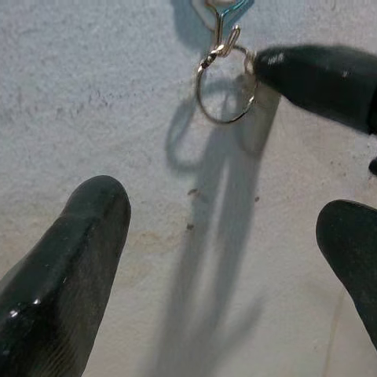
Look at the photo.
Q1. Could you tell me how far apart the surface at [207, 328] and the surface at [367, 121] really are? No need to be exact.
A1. 20 cm

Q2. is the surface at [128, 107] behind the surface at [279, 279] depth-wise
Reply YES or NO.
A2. NO

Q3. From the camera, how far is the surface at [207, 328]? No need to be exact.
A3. 26 cm

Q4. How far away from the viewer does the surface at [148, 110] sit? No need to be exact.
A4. 17 cm

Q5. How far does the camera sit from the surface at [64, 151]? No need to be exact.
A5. 16 cm

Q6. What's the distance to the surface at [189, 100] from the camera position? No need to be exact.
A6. 18 cm

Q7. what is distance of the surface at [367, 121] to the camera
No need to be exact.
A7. 13 cm

